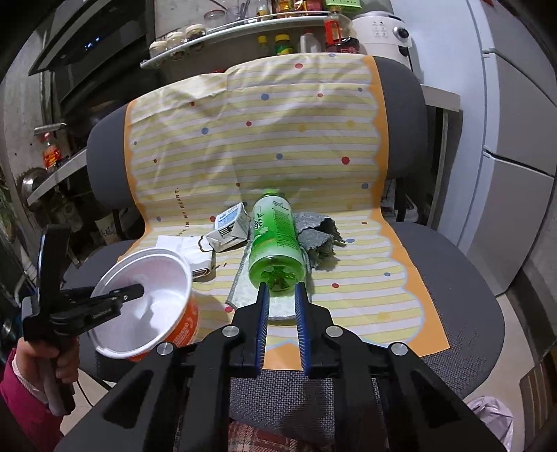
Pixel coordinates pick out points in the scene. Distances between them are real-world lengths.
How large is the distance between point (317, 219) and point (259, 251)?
0.13 m

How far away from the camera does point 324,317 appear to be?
0.09 metres

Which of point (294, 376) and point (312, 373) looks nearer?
point (312, 373)

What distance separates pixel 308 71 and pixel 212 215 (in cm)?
37.6

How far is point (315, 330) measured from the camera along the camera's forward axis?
0.265ft

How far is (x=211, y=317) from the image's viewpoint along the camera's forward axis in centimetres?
24.5

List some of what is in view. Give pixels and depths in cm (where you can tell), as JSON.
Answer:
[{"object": "grey office chair", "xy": [452, 296], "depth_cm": 21.4}, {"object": "grey rag", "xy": [320, 233], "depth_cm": 30.3}, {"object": "yellow striped dotted cloth", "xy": [278, 121], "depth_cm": 35.3}, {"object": "green tea bottle", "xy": [274, 236], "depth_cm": 26.0}, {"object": "plastic bag", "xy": [494, 420]}, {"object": "fridge", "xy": [515, 173]}]

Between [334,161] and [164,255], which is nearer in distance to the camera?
[164,255]

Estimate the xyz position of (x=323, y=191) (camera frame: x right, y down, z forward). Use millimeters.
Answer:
(85, -91, 418)

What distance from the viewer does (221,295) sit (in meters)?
0.28

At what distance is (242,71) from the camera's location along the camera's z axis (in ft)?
1.06

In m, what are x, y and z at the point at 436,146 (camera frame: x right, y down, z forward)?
(0.444, -0.258, 0.452)

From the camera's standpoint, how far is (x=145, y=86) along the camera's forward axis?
2.255ft

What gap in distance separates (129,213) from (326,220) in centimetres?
99.8

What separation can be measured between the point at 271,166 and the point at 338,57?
0.28 meters

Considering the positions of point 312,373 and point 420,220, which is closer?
point 312,373

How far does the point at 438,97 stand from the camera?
1.112 ft

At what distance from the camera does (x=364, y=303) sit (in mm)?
247
